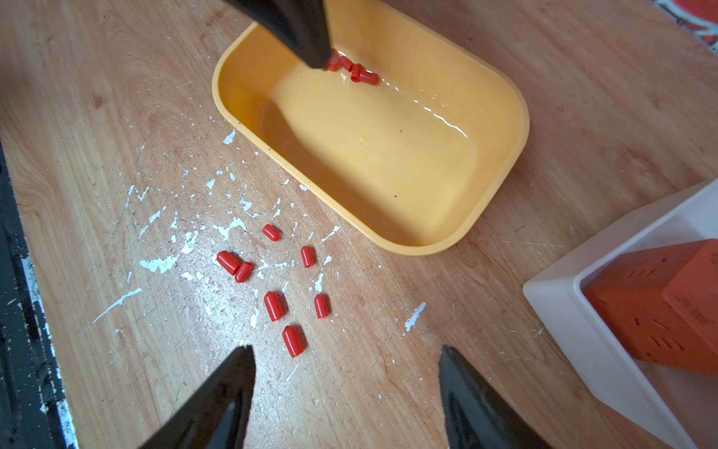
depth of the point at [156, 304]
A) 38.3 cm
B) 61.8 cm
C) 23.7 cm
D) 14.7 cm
C)

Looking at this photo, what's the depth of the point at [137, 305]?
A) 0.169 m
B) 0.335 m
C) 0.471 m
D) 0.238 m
D)

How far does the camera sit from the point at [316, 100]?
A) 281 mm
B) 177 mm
A)

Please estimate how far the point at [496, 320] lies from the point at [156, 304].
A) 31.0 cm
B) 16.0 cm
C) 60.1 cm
A)

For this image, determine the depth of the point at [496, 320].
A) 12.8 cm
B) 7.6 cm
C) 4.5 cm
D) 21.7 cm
D)

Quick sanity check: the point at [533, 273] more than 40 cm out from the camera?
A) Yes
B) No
B)

